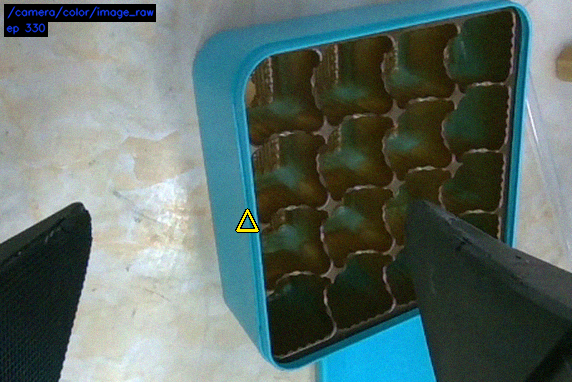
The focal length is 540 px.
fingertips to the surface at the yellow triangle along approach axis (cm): 6.1
